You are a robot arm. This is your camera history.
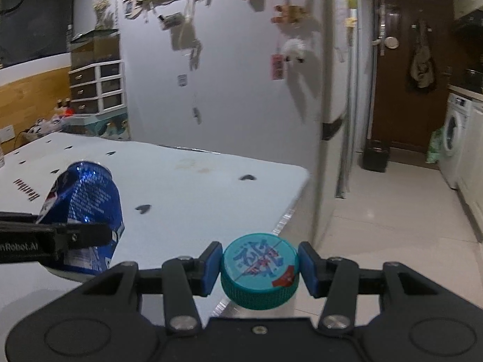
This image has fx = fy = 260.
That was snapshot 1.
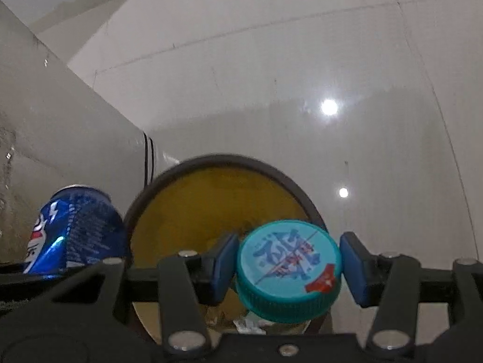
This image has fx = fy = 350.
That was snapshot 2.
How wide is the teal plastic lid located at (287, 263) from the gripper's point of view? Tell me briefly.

Something like 0.04 m.

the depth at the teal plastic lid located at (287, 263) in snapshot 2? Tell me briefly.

I'd say 0.12 m.

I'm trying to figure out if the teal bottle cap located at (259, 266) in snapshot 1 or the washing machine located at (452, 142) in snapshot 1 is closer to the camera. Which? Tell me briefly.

the teal bottle cap

